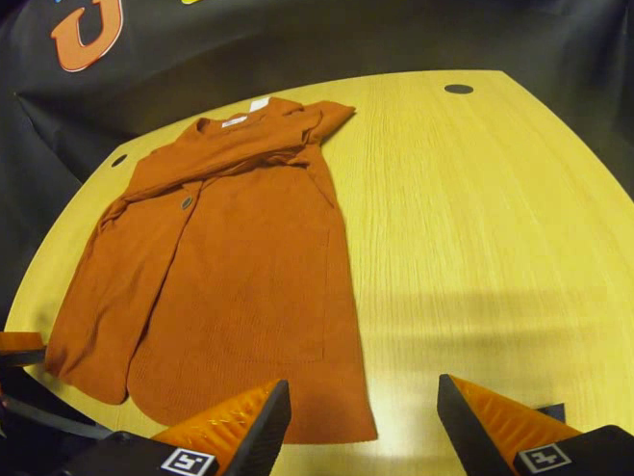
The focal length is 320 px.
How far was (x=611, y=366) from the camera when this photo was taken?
13.1 centimetres

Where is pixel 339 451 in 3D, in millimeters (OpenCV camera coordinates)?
(9, 164, 163)

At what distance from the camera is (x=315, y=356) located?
0.22 metres

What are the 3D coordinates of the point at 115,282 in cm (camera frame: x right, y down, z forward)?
(-26.7, 6.0, 33.8)

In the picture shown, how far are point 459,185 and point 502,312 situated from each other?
0.17m

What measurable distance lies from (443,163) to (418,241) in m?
0.14

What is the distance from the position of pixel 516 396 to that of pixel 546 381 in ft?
0.09

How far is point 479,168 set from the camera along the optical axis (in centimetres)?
31.4

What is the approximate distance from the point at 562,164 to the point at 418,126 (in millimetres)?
211

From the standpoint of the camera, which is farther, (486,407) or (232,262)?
(232,262)

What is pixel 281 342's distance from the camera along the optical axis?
234mm

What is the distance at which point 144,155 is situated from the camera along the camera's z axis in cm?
64.6

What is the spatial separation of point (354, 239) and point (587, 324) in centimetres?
22.7

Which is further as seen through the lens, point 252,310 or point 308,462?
point 252,310

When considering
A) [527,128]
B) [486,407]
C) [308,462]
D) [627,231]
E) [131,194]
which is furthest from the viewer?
[131,194]

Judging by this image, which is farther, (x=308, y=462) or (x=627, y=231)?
(x=627, y=231)

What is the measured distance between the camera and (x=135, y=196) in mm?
467

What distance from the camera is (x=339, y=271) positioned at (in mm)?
267

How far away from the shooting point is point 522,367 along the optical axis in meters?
0.16

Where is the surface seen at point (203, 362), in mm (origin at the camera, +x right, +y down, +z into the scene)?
(-104, 121, 239)

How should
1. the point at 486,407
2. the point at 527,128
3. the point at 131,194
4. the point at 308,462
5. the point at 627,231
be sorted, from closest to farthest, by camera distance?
the point at 486,407, the point at 308,462, the point at 627,231, the point at 527,128, the point at 131,194

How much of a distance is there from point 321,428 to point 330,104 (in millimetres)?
518

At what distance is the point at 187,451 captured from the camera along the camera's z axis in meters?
0.07
